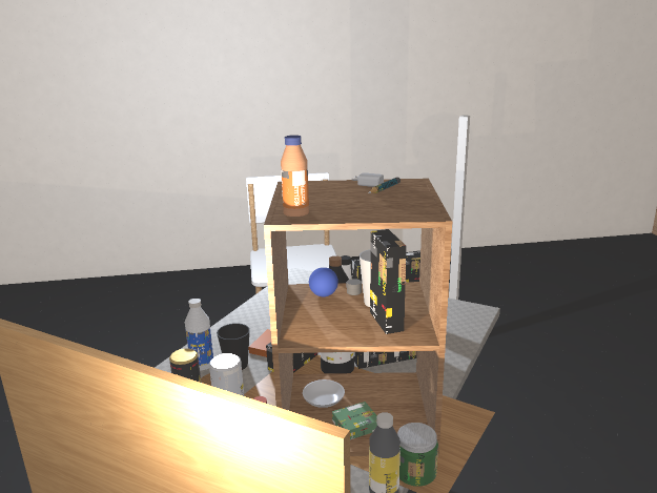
What's the distance to the point at x=8, y=387 from the camera position? (Unit: m)
=> The estimated depth of the point at x=8, y=387 from the camera is 1.19 metres.
What's the distance to the jar at x=417, y=454 from the camera position? (Unit: m)
=> The estimated depth of the jar at x=417, y=454 from the camera is 1.13 metres.
What's the distance to the box at x=355, y=419 from the camera position? (Unit: m)
=> The estimated depth of the box at x=355, y=419 from the camera is 1.30 metres.
What's the distance to the cup at x=235, y=344 from the camera position? (Unit: m)
=> The estimated depth of the cup at x=235, y=344 from the camera is 1.51 metres.
What's the distance to the point at x=223, y=322 from the camera position? (Unit: m)
=> The estimated depth of the point at x=223, y=322 from the camera is 1.80 metres.
What's the distance to the can at x=227, y=373 from the camera position? (Unit: m)
=> The estimated depth of the can at x=227, y=373 from the camera is 1.37 metres.
How far into the scene is the point at x=345, y=186, counting from the camera? (Unit: m)
=> From the look of it, the point at x=345, y=186 is 1.28 metres from the camera.
